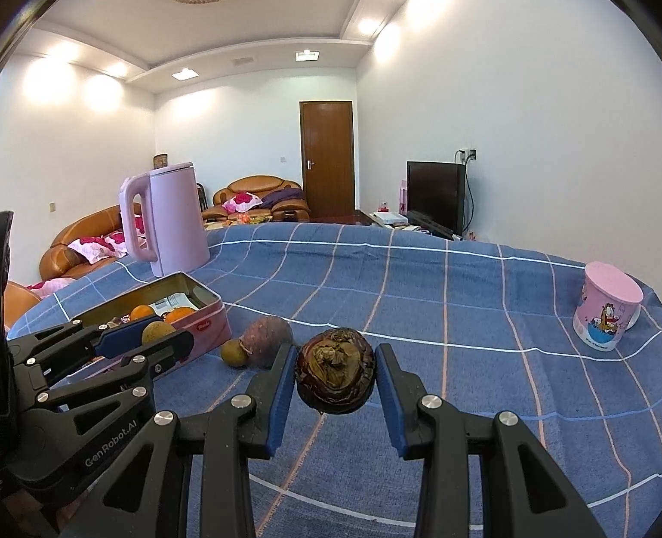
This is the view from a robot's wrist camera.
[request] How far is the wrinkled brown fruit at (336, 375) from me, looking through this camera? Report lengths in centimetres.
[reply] 10.3 cm
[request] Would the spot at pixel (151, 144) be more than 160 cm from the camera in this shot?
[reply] yes
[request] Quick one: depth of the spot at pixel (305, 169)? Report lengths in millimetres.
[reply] 4116 mm
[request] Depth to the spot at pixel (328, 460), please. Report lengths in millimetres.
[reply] 141 mm
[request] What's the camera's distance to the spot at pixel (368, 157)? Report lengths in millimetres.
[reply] 3617 mm
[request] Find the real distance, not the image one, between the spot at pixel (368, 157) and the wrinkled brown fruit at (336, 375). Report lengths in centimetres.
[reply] 393.5 cm
